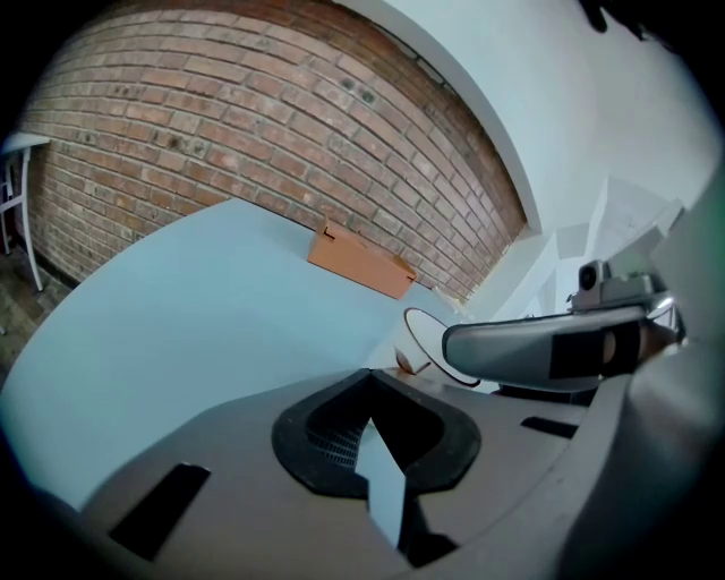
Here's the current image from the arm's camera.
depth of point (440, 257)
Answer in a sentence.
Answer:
Point (440, 257) is at a depth of 0.724 m.
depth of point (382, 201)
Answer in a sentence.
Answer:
Point (382, 201) is at a depth of 0.521 m.
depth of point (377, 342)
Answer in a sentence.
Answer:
Point (377, 342) is at a depth of 0.237 m.
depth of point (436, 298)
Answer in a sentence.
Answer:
Point (436, 298) is at a depth of 0.721 m.
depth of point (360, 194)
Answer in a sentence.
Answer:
Point (360, 194) is at a depth of 0.491 m.
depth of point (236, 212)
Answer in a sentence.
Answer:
Point (236, 212) is at a depth of 0.313 m.
